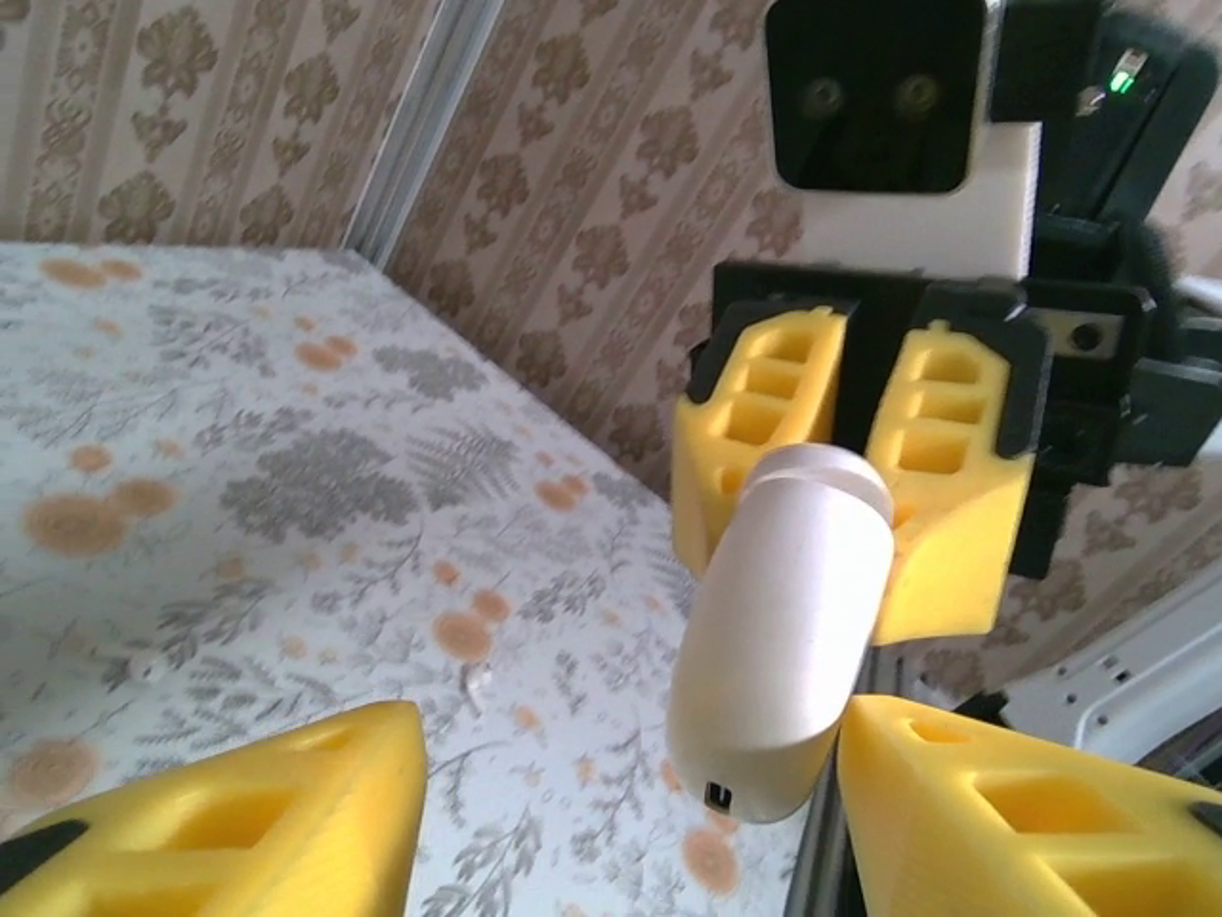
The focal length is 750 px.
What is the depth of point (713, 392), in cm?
14.4
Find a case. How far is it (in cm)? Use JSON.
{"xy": [783, 631], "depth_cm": 8.3}
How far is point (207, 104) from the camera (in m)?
0.622
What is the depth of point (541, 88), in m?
0.784
